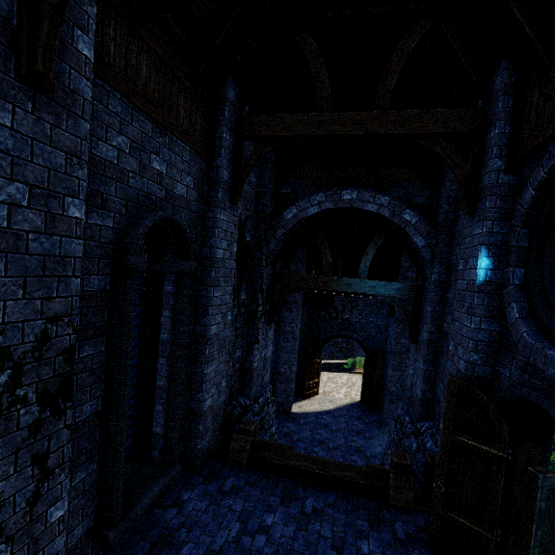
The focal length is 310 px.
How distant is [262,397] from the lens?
30.9ft

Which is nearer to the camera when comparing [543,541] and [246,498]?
[543,541]

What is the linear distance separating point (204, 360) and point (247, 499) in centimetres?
251

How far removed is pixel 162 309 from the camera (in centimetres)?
508

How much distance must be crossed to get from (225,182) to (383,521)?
259 inches

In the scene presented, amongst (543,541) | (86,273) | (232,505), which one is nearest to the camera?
(543,541)

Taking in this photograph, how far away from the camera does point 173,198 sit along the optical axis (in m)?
4.92

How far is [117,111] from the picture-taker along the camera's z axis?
12.2 ft

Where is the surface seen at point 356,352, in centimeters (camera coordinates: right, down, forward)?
(1054, 1001, 4072)

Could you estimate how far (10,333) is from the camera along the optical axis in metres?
2.51

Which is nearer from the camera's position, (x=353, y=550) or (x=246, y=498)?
(x=353, y=550)

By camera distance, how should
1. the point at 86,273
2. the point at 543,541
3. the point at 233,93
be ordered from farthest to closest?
the point at 233,93
the point at 86,273
the point at 543,541

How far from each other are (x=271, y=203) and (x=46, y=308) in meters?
6.84

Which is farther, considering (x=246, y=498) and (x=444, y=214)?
(x=444, y=214)

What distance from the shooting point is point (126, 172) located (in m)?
3.94

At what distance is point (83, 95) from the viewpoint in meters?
2.97

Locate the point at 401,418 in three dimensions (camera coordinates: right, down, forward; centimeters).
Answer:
(350, 398, 849)

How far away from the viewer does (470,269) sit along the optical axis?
5.03 meters

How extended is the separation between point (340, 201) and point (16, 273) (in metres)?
7.19

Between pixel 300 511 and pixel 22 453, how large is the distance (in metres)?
4.30

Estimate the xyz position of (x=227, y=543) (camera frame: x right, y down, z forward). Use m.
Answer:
(-0.72, 3.87, 4.37)

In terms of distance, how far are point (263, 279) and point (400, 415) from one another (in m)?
5.51

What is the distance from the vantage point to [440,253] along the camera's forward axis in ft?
24.6
